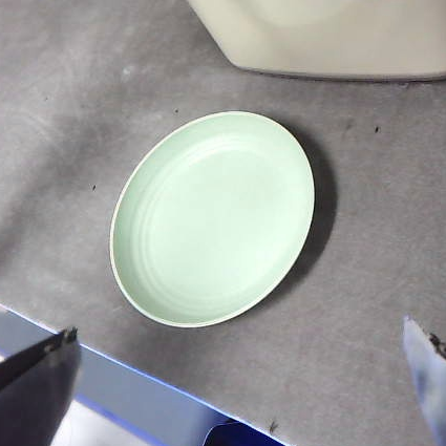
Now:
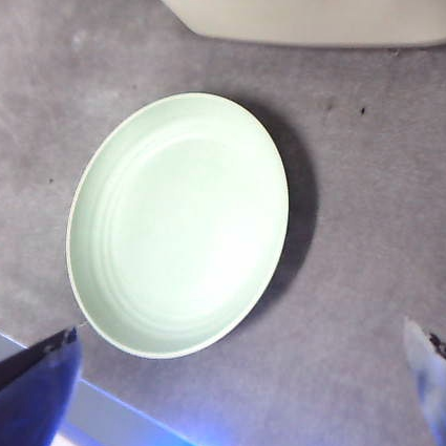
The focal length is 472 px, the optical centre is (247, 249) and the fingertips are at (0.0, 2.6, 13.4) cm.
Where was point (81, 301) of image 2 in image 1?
[121, 284]
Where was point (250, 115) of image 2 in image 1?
[283, 129]
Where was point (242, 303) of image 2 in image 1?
[266, 284]
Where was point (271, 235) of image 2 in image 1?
[297, 227]
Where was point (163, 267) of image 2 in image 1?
[195, 255]
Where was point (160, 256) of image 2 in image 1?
[193, 247]
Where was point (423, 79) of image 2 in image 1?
[427, 105]
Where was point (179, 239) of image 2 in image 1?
[212, 232]
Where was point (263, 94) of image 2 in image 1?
[291, 117]
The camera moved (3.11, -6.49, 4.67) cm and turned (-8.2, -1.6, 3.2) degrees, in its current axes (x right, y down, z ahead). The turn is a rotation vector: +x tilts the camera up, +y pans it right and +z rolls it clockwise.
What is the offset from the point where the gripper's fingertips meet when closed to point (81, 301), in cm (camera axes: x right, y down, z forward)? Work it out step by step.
In image 1: (121, 284)
Lens distortion: small
With the camera's turn undone = (121, 284) rotated by (8.2, 1.6, -3.2) degrees = (135, 223)
Parallax in y = 223 − 301 = -78 px
Pixels from centre = 223 − 249 = -26 px
Depth = (focal length × move down − pixels from centre × move ahead) ÷ parallax = (472 × (-6.49) − (-26) × 4.67) ÷ (-78) = (-3063.28 − (-121.42)) ÷ (-78) = -2941.86 ÷ (-78) = 37.7 cm
Right of the camera = (x − centre x) × depth ÷ focal length = (81 − 247) × 37.7 ÷ 472 = -13.3 cm
Down from the camera = (y − centre y) × depth ÷ focal length = (301 − 249) × 37.7 ÷ 472 = 4.2 cm
Offset = (right, down, depth) − fingertips = (-13.3, 4.2, 37.7) − (0.0, 2.6, 13.4) = (-13.3, 1.6, 24.3) cm
If I closed now, would that point be between the fingertips? no
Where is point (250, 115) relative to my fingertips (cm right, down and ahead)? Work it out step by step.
In image 1: (283, 129)
Lens distortion: small
With the camera's turn undone = (283, 129) rotated by (8.2, 1.6, -3.2) degrees = (289, 51)
Parallax in y = 51 − 115 = -64 px
Pixels from centre = 51 − 249 = -198 px
Depth = (focal length × move down − pixels from centre × move ahead) ÷ parallax = (472 × (-6.49) − (-198) × 4.67) ÷ (-64) = (-3063.28 − (-924.66)) ÷ (-64) = -2138.62 ÷ (-64) = 33.4 cm
Right of the camera = (x − centre x) × depth ÷ focal length = (250 − 247) × 33.4 ÷ 472 = 0.2 cm
Down from the camera = (y − centre y) × depth ÷ focal length = (115 − 249) × 33.4 ÷ 472 = -9.5 cm
Offset = (right, down, depth) − fingertips = (0.2, -9.5, 33.4) − (0.0, 2.6, 13.4) = (0.2, -12.1, 20.0) cm
If I closed now, would that point be between the fingertips? no
